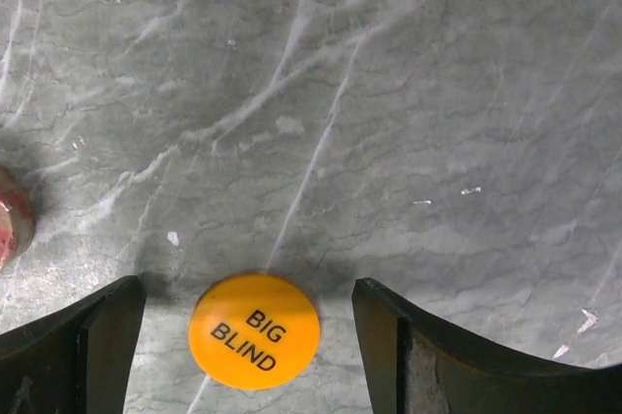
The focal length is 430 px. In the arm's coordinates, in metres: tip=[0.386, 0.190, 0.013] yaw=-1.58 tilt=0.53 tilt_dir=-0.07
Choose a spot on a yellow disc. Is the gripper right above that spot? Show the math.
Yellow disc: pixel (254, 325)
Spot straight below the gripper: (247, 282)
Error right in the image ≈ 0.002 m
Error up in the image ≈ -0.017 m
Image right, in the arm's axes = (cos(yaw), sin(yaw)) = (cos(-1.58), sin(-1.58)) = (-0.009, -1.000)
Image up, in the arm's axes = (-sin(yaw), cos(yaw)) = (1.000, -0.009)
Move = error right × image right + error up × image up = 0.002 × (-0.009, -1.000) + (-0.017) × (1.000, -0.009) = (-0.017, -0.002) m
Target = tip + move = (0.386, 0.190) + (-0.017, -0.002) = (0.369, 0.188) m
Distance to move = √((-0.017)² + (-0.002)²) = 0.017 m
Lined up (within 0.02 m)? 0.017 < 0.02, so yes
